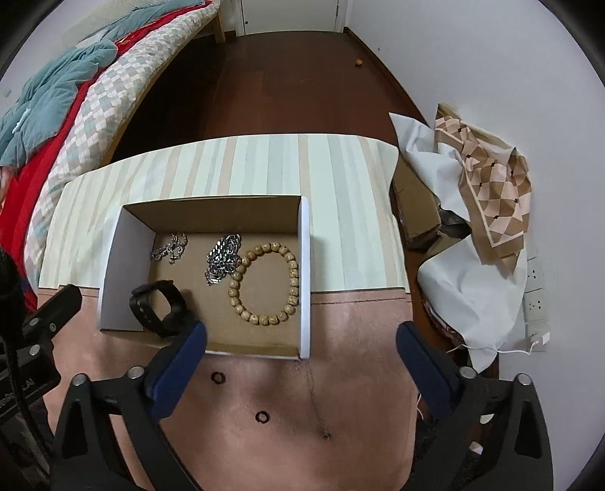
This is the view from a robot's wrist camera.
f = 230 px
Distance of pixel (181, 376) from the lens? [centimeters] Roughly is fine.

Approx. 8 centimeters.

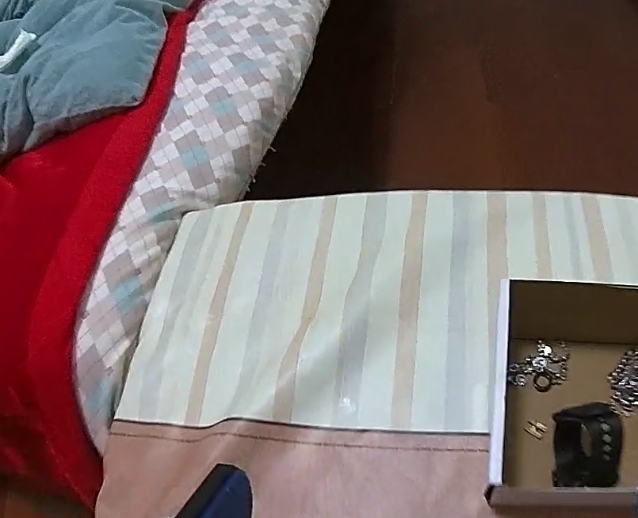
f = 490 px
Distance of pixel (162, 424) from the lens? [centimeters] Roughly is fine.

Approx. 35 centimeters.

